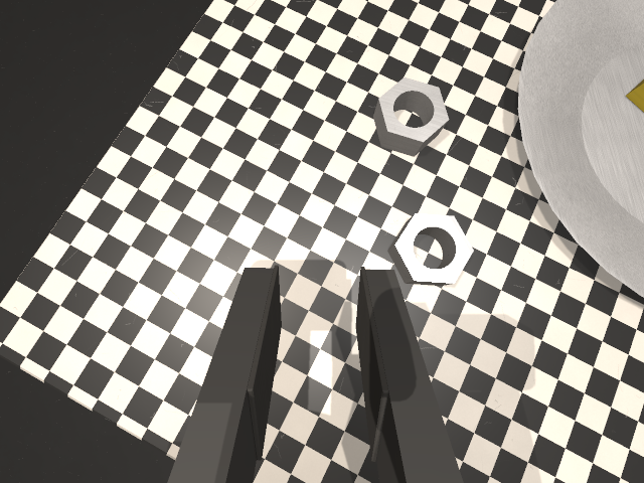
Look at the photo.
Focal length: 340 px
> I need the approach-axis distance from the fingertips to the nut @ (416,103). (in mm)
around 155 mm
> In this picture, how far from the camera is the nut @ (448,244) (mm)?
around 201 mm
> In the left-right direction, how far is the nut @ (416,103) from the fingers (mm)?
61 mm to the right
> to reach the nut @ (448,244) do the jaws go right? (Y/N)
Y
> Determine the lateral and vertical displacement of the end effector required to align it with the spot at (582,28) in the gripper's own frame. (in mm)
174 mm to the right; 76 mm up
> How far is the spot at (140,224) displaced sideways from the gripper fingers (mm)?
111 mm to the left
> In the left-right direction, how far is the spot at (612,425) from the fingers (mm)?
166 mm to the right
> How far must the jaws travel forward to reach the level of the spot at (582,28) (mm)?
around 189 mm
